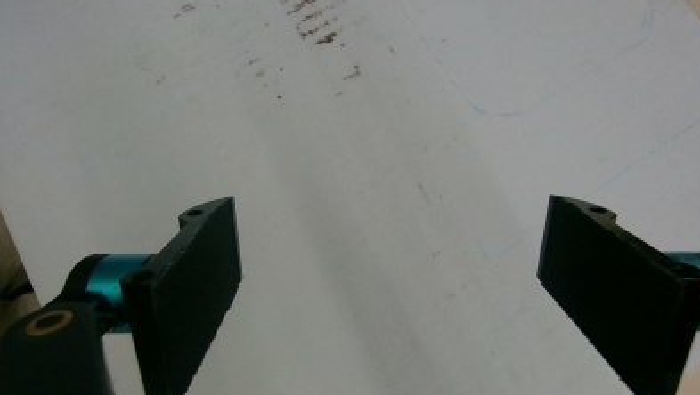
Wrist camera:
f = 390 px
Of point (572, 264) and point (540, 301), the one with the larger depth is point (540, 301).
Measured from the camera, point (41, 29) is 26.5cm away.
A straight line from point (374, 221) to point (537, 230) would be 10.8cm long.
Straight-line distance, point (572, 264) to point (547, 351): 18.5cm.
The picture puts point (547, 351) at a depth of 24.1cm.
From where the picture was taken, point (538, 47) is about 28.6cm away.
